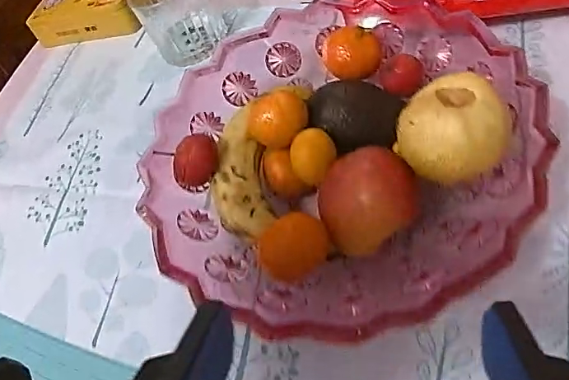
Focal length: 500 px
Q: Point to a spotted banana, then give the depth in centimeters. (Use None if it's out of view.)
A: 239,179, 33.2 centimeters
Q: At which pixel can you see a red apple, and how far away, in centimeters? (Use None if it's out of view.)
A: 368,201, 29.4 centimeters
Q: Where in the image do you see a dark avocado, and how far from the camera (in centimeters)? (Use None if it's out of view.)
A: 355,114, 34.7 centimeters
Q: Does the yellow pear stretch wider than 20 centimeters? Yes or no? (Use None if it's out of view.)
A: no
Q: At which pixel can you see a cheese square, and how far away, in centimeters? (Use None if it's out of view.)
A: None
